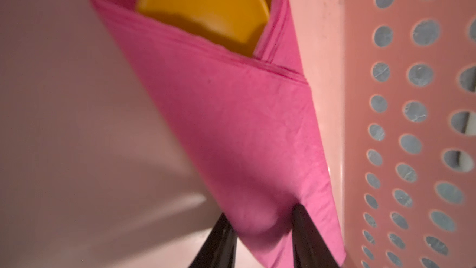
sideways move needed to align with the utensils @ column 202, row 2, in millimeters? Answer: left by 16
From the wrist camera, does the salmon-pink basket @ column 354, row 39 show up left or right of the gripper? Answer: right
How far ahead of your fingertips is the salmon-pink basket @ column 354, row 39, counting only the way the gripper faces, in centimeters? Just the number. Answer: 3.4
